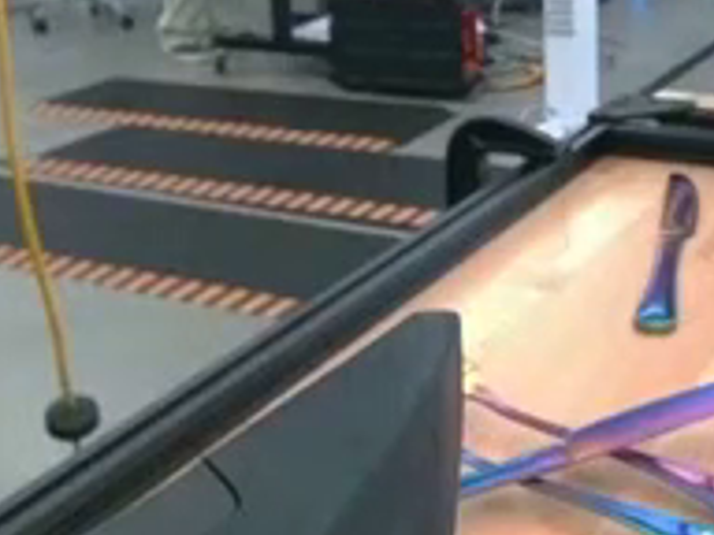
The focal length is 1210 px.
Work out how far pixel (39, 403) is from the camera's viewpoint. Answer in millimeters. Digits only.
1957
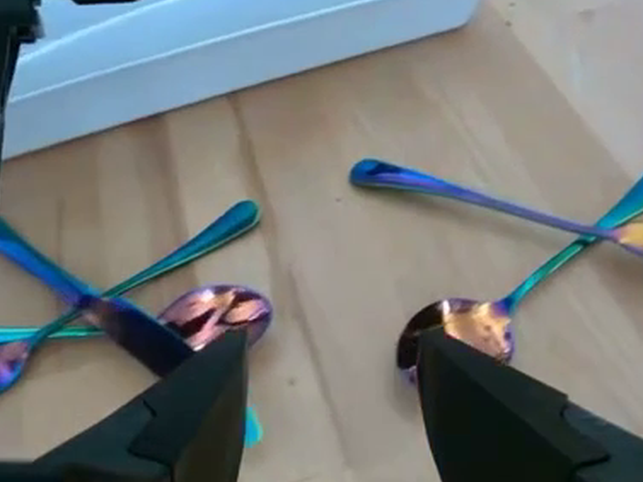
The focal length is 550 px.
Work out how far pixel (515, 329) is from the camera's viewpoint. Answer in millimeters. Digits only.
257
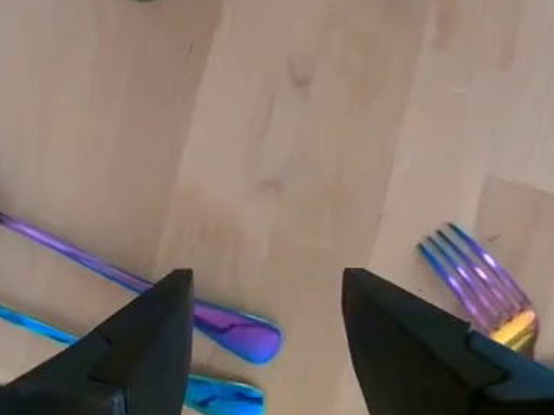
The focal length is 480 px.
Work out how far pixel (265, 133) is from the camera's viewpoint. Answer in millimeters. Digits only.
214
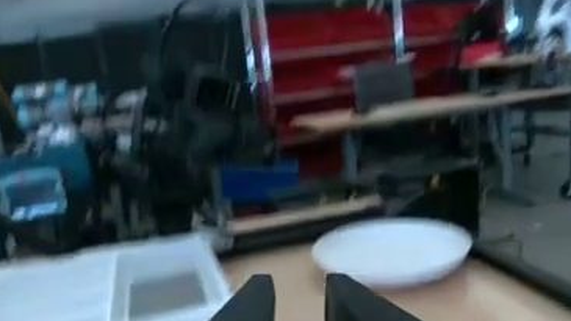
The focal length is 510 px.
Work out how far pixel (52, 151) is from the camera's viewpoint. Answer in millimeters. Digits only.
2584
